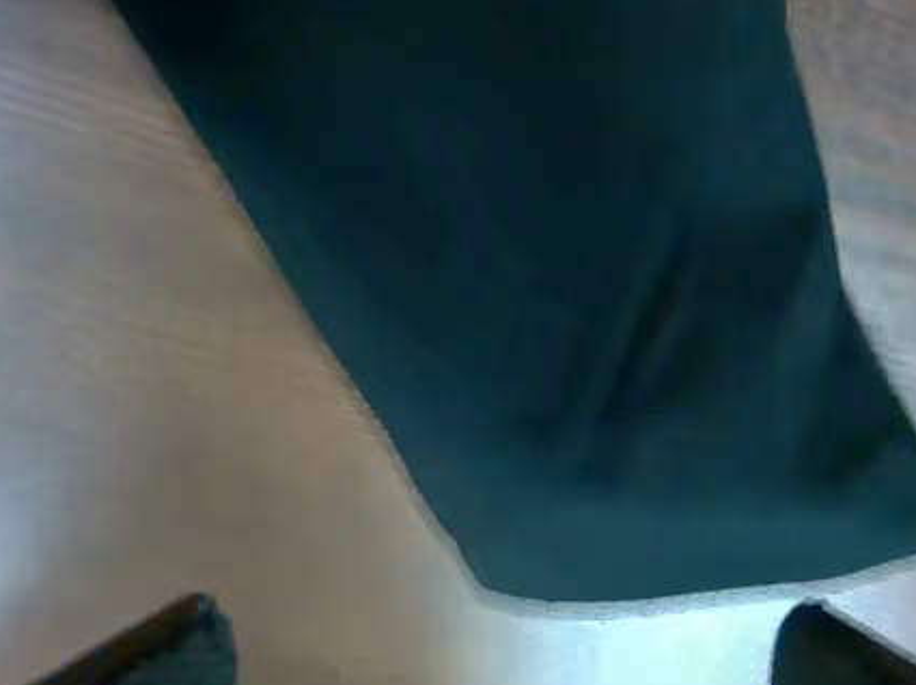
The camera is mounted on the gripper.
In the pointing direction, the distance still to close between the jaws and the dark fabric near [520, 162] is 7.3cm.
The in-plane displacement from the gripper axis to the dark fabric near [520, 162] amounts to 0.3cm right and 5.3cm up.
